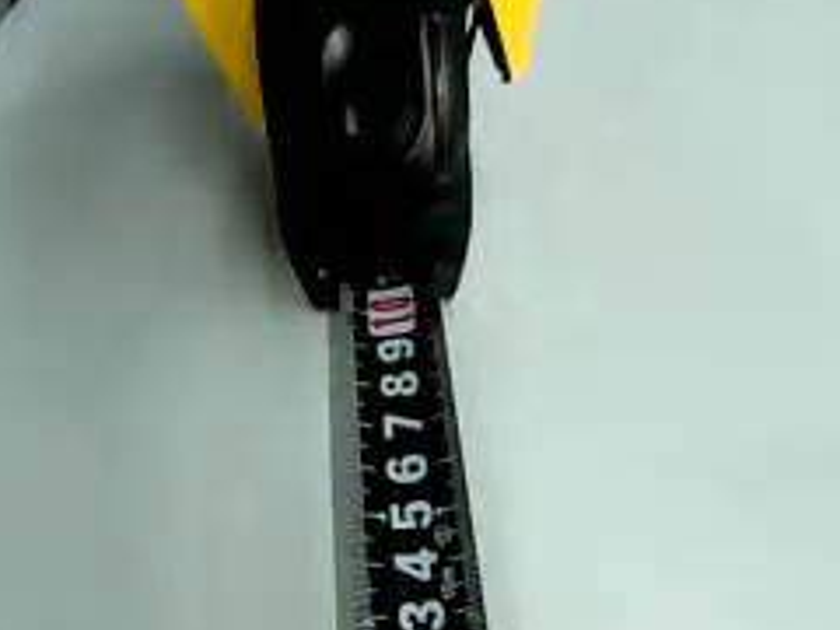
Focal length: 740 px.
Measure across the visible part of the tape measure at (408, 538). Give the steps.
Real span ≈ 2.3 cm
Edges: (348, 547), (469, 529)
Span in pixels = √((469 − 348)² + (547 − 529)²) = 122 px
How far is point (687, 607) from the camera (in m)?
0.140
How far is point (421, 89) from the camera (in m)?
0.153
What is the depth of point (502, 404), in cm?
16.8
